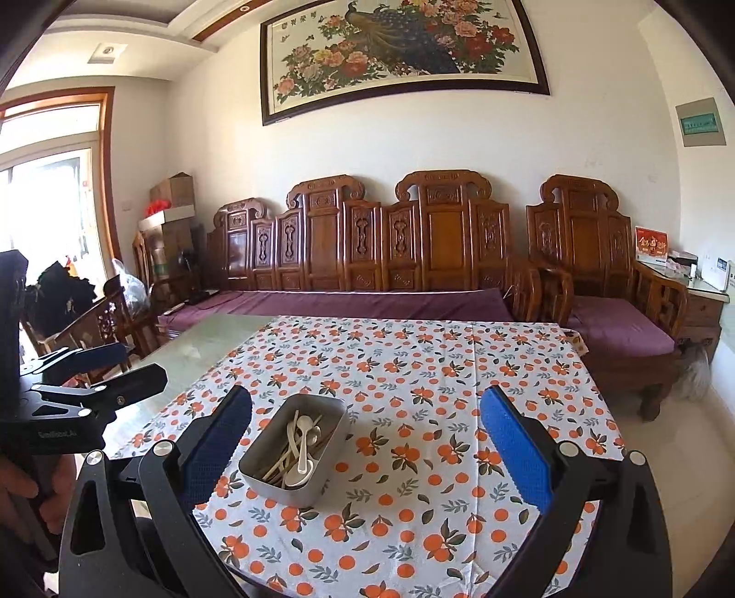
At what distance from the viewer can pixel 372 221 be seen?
1542 mm

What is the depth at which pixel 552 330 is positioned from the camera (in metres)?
0.730

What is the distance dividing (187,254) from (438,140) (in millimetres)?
1830

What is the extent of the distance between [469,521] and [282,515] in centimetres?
26.4

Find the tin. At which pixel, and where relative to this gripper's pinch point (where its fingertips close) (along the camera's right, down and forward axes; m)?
(294,492), offset (-0.096, 0.207, 0.184)

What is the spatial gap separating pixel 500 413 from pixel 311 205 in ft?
5.685

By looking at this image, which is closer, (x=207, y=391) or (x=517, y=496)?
(x=517, y=496)

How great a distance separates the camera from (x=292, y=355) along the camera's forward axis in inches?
30.22

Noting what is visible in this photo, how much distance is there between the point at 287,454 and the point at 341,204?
56.82 inches

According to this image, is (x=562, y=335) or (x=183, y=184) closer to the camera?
(x=562, y=335)

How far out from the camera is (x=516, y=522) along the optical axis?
0.263m

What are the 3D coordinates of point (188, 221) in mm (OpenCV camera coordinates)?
(-1421, -708, 1867)

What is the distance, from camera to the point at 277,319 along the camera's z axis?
3.332 ft

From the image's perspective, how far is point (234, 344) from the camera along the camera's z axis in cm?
86.0

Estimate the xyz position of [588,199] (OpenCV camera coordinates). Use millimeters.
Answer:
(1217, -607, 1103)

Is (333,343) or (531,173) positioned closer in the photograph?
(333,343)

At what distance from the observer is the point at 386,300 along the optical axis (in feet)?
4.636

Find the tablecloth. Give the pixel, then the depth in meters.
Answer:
[437, 368], 0.646 meters

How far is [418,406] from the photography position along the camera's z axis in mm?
530
